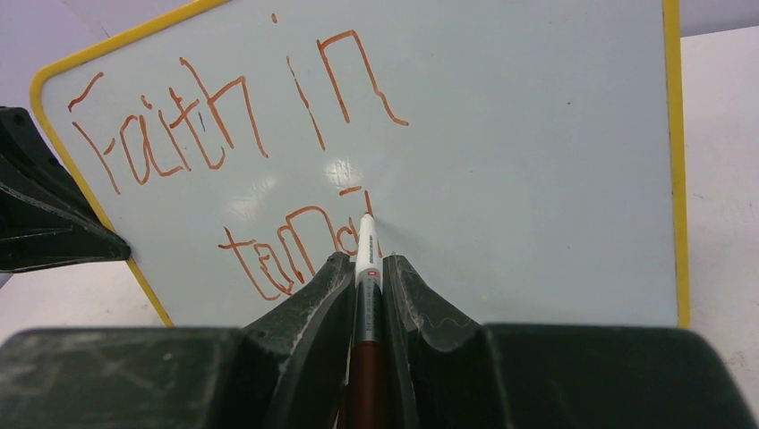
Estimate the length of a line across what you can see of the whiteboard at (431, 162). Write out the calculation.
Physical size ≈ 36.4 cm
Edges: (65, 162), (682, 162)
Size in pixels = 682 − 65 = 617 px
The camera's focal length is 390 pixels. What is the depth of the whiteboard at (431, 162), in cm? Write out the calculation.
Depth = focal length × physical size / size in pixels = 390 × 36.4 / 617 = 23.0 cm
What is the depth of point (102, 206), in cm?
25.8
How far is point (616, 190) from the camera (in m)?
0.217
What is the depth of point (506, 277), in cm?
25.0
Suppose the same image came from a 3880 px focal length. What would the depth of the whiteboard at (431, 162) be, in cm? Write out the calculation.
Depth = focal length × physical size / size in pixels = 3880 × 36.4 / 617 = 228.9 cm
